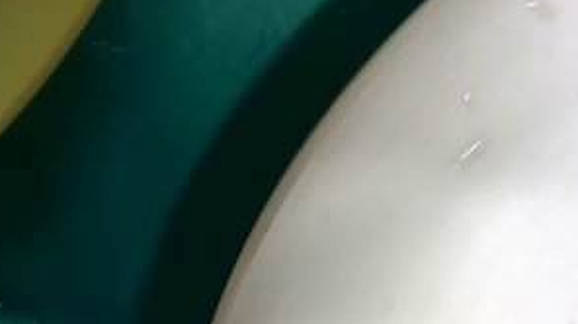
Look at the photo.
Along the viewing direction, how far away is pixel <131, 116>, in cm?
9.1
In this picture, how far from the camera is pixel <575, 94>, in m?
0.108
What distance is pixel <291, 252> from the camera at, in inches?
4.0
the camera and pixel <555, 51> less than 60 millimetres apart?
no
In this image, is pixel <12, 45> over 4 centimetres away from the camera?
yes
